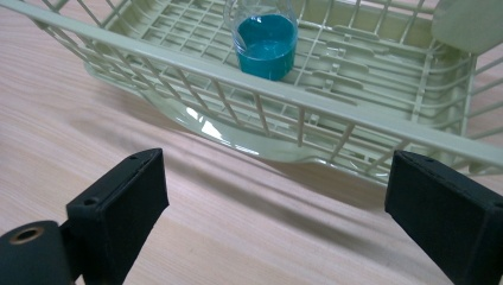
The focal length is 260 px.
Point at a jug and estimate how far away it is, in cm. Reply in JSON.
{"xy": [261, 20], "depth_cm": 21.9}
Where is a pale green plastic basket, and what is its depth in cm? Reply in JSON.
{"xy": [381, 92], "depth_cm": 27.3}
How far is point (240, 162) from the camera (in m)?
0.281
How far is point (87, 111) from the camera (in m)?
0.328
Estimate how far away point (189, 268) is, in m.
0.244
